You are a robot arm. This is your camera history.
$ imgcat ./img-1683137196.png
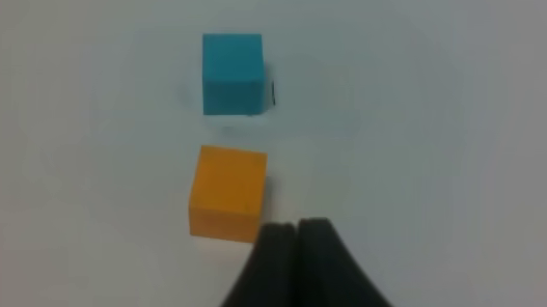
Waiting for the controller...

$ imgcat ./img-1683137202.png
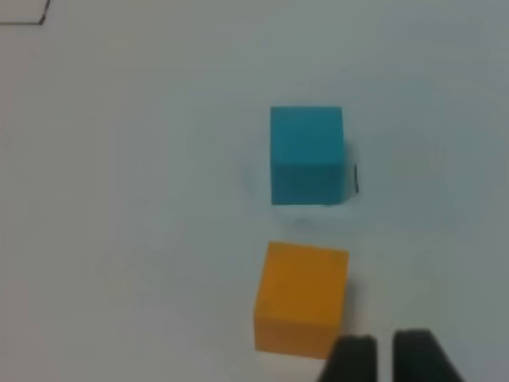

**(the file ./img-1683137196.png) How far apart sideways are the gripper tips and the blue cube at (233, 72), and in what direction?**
Looks like 2.5cm left.

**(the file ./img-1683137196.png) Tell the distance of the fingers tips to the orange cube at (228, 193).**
It's 23.8cm.

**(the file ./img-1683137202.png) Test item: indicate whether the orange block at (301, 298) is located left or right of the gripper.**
From what I can see, left.

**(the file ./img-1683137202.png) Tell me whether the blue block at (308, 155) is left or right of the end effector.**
I'm going with left.

